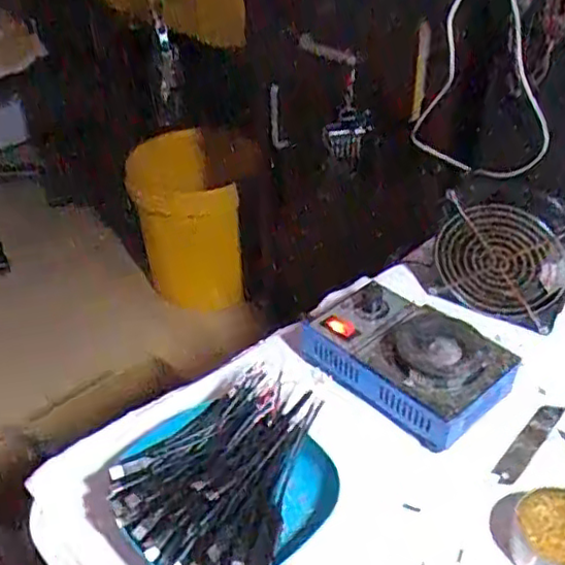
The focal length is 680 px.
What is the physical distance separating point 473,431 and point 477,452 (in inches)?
0.64

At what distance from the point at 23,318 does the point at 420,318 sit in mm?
663

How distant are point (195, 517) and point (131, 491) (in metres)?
0.04

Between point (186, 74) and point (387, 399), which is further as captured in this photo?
point (387, 399)

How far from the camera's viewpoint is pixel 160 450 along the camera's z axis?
470 mm

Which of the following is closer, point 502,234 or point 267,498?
point 267,498

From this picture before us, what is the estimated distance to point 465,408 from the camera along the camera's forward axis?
1.657ft

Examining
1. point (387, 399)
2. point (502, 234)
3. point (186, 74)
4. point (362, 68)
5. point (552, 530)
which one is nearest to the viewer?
point (186, 74)

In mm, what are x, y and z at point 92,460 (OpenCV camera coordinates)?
(-142, 132, 501)

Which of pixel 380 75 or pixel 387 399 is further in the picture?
pixel 380 75

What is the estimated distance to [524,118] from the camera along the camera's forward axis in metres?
0.73

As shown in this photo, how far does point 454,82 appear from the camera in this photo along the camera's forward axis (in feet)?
2.35

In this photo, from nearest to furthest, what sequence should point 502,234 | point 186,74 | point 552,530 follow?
1. point 186,74
2. point 552,530
3. point 502,234

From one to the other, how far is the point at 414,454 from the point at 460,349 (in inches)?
3.39

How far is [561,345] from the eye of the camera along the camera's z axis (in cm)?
61.0

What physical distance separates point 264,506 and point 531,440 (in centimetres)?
21.5

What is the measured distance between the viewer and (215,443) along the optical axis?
0.47 meters

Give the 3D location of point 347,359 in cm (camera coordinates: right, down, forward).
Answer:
(5.3, 6.3, 55.8)

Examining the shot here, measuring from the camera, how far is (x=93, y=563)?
1.522 feet

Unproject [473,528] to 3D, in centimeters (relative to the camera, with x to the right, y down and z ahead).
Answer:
(13.2, 17.0, 47.2)

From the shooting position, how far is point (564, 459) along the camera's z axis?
0.51m

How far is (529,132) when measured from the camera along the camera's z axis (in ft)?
2.42

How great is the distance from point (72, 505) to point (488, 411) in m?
0.32
